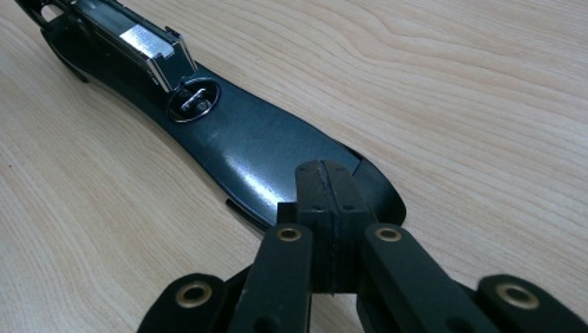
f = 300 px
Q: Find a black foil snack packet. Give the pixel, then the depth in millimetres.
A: The camera can't see the black foil snack packet from here.
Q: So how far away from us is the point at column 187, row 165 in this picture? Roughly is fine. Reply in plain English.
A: From the lens, the point at column 187, row 165 is about 147 mm away.
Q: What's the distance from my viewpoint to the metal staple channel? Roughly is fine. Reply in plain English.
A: The photo places the metal staple channel at a depth of 133 mm.
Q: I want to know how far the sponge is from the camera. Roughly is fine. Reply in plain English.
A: I can't see the sponge here.
